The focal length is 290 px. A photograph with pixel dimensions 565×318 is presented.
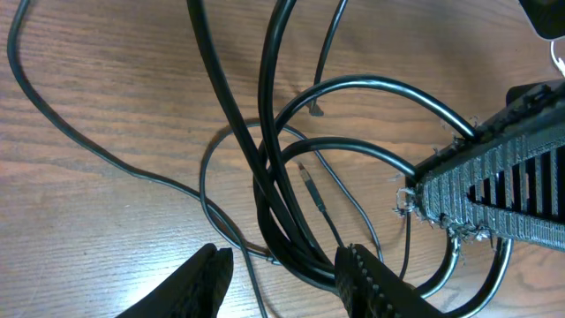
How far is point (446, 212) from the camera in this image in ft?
0.322

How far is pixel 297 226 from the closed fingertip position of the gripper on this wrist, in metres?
0.026

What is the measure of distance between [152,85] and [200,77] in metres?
0.043

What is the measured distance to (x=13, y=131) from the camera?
216 millimetres

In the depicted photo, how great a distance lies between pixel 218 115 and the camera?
0.273 m

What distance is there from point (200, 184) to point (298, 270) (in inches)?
6.66

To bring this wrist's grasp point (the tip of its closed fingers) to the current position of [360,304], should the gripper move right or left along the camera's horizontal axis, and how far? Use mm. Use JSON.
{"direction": "right", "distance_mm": 23}

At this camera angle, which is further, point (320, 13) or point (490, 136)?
point (320, 13)

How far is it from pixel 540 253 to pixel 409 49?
1.266 feet

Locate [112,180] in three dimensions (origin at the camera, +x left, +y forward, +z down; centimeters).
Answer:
(14.4, 23.9, 1.8)

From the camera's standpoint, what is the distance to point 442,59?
1.256 feet

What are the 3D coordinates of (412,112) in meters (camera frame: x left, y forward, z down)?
(-0.162, 0.360, -0.059)

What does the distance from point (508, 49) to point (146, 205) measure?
54.2 cm

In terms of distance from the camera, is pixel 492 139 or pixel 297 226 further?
pixel 297 226

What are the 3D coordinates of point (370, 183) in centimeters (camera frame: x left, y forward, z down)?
(-10.0, 33.3, 2.8)

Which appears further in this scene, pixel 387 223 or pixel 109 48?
pixel 387 223

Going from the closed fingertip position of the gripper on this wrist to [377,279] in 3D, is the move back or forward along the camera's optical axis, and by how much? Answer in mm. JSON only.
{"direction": "back", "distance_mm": 26}

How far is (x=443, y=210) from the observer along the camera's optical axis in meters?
0.098

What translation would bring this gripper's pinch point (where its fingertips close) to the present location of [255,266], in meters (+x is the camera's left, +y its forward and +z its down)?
(0.027, 0.186, 0.071)

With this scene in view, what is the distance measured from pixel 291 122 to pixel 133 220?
173mm

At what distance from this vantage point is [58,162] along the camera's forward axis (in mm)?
226

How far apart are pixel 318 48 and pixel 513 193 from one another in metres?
0.259

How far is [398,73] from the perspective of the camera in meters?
0.354

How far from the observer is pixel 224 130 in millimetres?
274

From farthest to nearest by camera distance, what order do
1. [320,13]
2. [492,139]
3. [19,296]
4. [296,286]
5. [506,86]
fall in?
[506,86]
[320,13]
[296,286]
[19,296]
[492,139]

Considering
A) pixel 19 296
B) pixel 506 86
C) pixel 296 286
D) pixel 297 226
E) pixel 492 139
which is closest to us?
pixel 492 139

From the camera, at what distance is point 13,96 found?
217 mm
